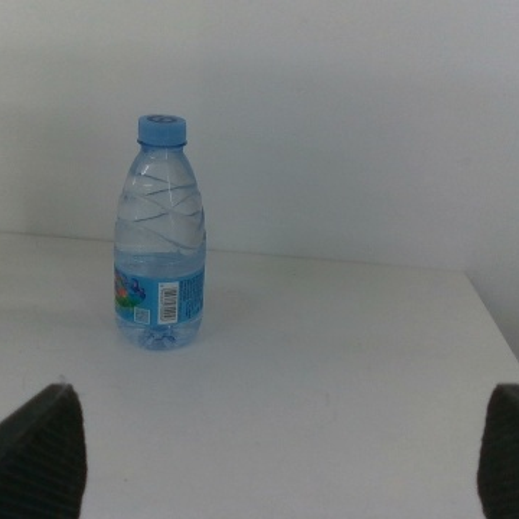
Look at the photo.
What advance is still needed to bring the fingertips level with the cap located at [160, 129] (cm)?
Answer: Roughly 33 cm.
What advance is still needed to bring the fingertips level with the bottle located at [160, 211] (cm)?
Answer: Roughly 32 cm.
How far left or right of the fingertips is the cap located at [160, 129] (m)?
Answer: Left by 0.07 m.
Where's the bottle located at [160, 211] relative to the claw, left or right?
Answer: Left.
